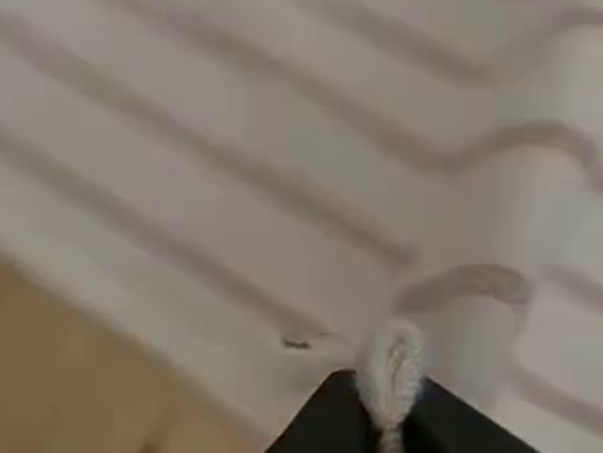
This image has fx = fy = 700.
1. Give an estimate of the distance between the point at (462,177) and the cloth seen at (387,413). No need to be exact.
127 mm
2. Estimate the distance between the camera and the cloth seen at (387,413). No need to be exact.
89 mm
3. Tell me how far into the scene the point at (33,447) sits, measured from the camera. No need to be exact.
195 mm
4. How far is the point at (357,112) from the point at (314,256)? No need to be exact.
48 mm
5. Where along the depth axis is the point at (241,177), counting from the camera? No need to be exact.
216 mm
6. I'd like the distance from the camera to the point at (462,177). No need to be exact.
205 mm
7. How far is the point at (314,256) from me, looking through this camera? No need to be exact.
203 mm
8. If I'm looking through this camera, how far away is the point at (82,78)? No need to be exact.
233 mm
